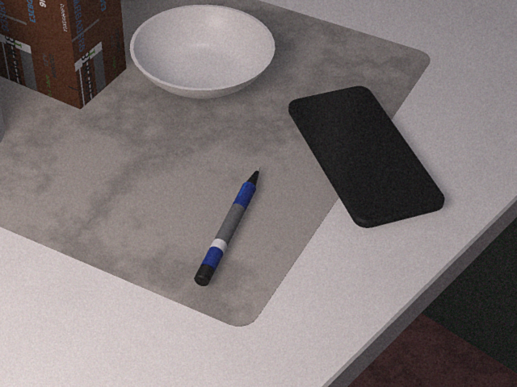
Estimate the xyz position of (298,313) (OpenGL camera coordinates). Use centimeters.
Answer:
(2.7, -8.2, -71.0)

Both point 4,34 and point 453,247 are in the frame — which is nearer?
point 453,247

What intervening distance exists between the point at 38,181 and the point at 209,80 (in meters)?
0.178

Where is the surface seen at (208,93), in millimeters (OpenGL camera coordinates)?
(-41, 80, -838)

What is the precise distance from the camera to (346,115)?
2.785ft

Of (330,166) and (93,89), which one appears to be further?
(93,89)

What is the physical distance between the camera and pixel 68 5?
0.790 meters

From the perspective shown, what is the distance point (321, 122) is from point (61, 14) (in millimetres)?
221

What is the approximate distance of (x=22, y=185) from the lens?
79.4cm

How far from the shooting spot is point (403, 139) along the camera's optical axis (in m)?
0.829

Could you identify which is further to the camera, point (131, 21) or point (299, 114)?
point (131, 21)

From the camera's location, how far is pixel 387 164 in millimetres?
808

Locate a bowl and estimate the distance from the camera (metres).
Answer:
[202, 50], 0.916 metres

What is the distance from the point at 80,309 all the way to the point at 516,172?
354 millimetres

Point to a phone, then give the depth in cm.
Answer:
(365, 157), 81.3 cm

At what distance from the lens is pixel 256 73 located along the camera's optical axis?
0.849m

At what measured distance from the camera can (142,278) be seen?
72.9cm

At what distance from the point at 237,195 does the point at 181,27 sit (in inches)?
8.26

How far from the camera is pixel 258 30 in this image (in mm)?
900
